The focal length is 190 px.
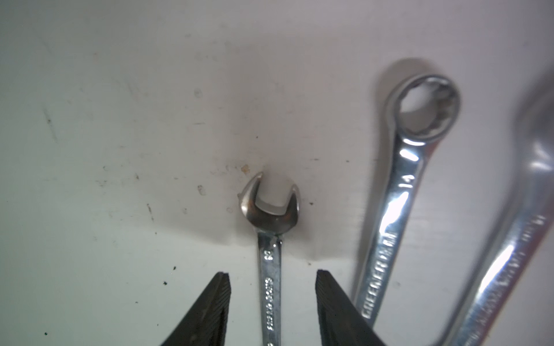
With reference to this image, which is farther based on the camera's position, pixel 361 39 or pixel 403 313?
pixel 403 313

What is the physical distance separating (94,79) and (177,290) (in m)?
0.123

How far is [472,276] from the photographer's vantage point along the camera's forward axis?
3.63 inches

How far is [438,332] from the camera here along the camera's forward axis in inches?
4.20

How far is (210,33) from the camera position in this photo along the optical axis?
0.076 meters

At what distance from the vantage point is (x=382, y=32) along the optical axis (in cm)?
6.7

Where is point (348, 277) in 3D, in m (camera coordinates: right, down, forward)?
(0.040, 0.054, 0.105)

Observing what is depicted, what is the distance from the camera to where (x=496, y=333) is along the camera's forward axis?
10.1cm

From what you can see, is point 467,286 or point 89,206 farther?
point 89,206

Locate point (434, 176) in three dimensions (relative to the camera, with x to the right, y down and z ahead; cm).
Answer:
(6.6, 0.2, 8.0)

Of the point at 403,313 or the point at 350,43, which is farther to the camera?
the point at 403,313

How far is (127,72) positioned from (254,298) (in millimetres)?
132

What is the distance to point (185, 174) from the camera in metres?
0.099

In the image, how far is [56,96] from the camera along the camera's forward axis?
0.098 meters

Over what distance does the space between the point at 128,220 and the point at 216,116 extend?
85mm

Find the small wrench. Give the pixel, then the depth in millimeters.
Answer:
[270, 223], 94 millimeters

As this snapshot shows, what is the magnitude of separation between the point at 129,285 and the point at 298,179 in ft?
0.468

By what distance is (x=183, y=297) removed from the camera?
13.1cm
